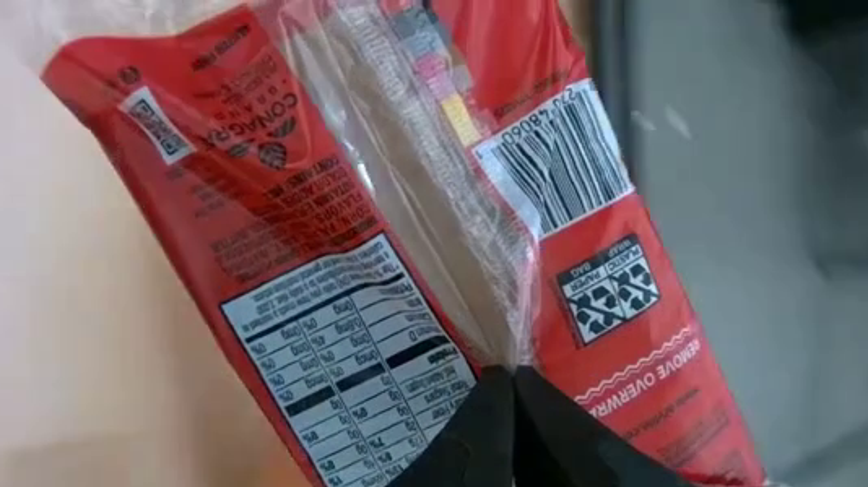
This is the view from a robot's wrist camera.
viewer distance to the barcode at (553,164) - 12 cm
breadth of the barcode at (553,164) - 3 cm
